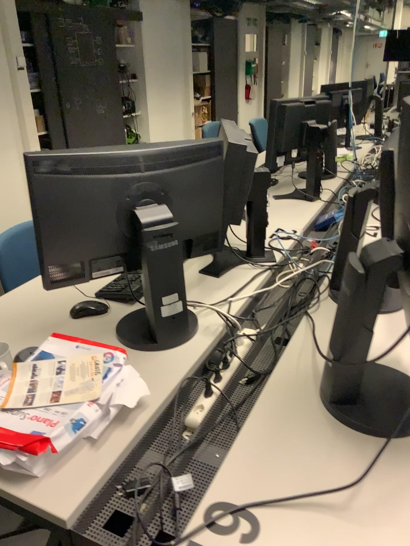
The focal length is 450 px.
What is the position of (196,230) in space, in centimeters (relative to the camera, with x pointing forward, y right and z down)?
(135, -2, -11)

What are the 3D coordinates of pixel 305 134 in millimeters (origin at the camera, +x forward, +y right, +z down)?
(2391, 535, -701)

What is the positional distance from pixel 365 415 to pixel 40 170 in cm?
92

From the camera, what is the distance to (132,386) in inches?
40.6

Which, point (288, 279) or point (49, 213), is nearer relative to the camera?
point (49, 213)

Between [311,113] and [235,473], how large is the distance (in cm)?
201

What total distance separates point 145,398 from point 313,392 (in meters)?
0.40

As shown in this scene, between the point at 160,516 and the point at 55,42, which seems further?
the point at 55,42

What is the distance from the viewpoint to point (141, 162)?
118 centimetres

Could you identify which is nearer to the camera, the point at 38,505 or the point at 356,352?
the point at 38,505

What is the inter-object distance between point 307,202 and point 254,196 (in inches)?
40.7

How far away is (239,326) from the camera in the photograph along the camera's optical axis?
140 centimetres

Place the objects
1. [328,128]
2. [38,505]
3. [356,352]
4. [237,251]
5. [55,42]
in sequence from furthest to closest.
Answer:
1. [55,42]
2. [328,128]
3. [237,251]
4. [356,352]
5. [38,505]

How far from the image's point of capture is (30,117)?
4090 millimetres

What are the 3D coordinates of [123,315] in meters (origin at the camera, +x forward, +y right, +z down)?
(1.44, -0.25, 0.15)

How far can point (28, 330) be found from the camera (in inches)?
54.3

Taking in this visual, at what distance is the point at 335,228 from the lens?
7.30ft

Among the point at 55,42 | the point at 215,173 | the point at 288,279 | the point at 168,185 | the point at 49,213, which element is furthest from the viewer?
the point at 55,42

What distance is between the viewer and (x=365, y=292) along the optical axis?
90 cm

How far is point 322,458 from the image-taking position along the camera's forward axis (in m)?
0.89

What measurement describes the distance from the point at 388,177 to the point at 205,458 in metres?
0.76

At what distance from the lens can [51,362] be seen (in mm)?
1087

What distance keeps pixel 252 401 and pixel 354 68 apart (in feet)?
8.54
